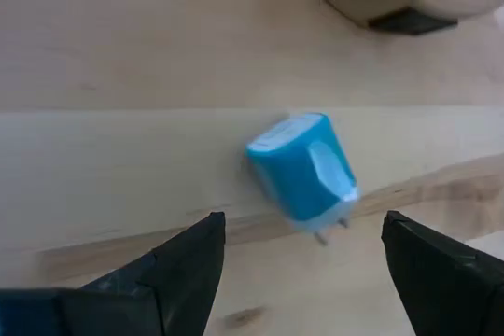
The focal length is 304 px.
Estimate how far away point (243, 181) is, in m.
0.118
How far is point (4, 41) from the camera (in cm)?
8.0
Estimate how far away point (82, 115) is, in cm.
9.1
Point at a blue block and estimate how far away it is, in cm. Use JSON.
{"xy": [303, 168], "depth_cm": 9.4}
